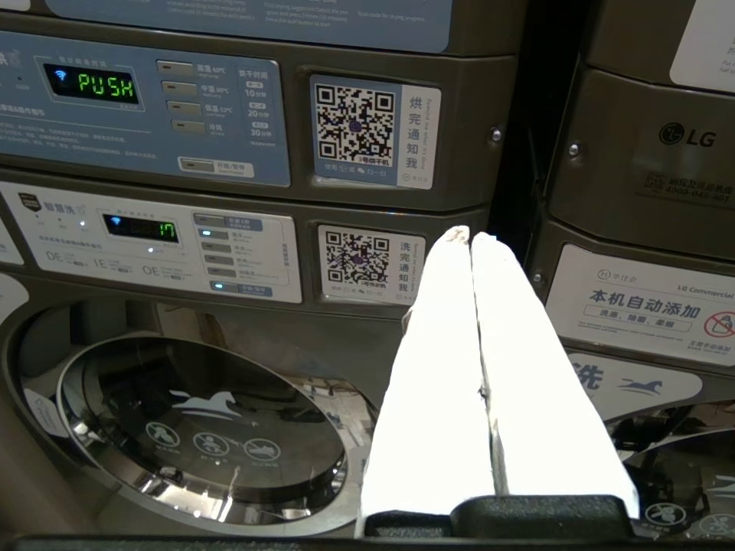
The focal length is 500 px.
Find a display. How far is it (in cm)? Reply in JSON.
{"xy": [88, 83], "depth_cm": 38.7}
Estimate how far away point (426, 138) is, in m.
0.399
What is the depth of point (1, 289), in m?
0.564
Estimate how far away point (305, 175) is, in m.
0.423
